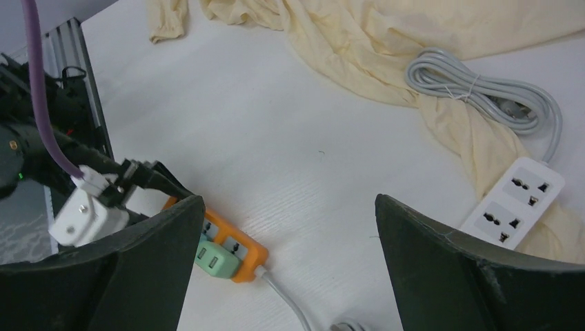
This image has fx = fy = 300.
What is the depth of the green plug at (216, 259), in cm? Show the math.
True span ≈ 3.2 cm
Endpoints: (207, 272), (224, 248)
Span in the image = √((224 - 207)² + (272 - 248)²) = 29 px
Depth = focal length · true span / span in the image = 300 · 3.2 / 29 = 33.1 cm
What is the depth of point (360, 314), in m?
0.336
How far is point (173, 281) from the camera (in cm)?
11.2
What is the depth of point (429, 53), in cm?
39.8
